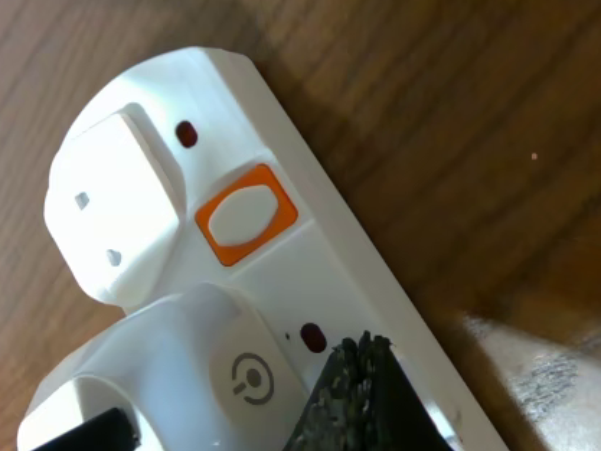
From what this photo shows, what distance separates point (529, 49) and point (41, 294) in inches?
8.04

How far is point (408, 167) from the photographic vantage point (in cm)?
10.8

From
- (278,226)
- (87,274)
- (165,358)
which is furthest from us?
(87,274)

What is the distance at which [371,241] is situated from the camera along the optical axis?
114 mm

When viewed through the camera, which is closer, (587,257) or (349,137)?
(587,257)

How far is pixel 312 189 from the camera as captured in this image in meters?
0.107

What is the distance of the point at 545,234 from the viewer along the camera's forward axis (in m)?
0.094

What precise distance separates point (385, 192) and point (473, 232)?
0.075 feet

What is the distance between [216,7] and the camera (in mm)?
130

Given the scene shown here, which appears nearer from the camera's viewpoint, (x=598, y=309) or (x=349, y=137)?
(x=598, y=309)

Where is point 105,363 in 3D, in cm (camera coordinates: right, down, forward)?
(-3.4, 2.4, 8.6)

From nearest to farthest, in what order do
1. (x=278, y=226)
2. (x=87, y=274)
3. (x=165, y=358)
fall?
(x=165, y=358) → (x=278, y=226) → (x=87, y=274)

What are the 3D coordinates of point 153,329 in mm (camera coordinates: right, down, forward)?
(-26, 18, 85)

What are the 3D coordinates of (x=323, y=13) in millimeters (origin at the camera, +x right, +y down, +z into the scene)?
(6, -52, 113)

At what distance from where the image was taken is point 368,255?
0.109 metres

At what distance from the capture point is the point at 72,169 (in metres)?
0.128

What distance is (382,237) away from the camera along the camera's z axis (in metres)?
0.115

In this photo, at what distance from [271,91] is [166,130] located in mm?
28

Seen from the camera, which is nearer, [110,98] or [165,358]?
[165,358]

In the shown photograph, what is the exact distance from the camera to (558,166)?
0.296 feet

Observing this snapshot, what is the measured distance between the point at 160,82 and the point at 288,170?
3.8 centimetres

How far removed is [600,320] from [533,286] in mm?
14

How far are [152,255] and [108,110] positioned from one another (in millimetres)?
38
